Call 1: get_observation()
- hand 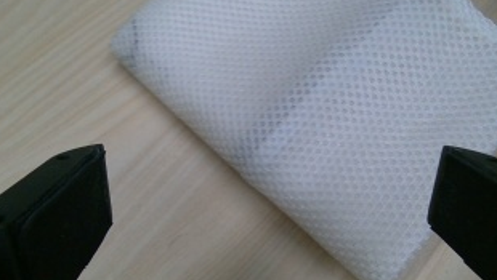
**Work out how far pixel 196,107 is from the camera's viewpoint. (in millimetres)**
189 mm.

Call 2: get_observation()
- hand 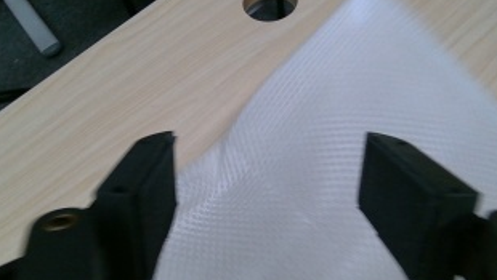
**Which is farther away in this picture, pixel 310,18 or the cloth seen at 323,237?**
Pixel 310,18.

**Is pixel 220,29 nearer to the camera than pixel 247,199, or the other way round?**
Pixel 247,199.

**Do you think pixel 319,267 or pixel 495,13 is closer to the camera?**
Pixel 319,267.

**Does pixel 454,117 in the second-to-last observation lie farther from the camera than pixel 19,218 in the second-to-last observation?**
Yes.

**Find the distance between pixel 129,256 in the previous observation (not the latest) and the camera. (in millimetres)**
167 mm.

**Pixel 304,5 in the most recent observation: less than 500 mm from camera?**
Yes.

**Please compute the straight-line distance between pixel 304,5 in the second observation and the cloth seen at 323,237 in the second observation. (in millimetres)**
206 mm.

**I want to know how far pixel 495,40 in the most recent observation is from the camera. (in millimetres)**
279 mm.

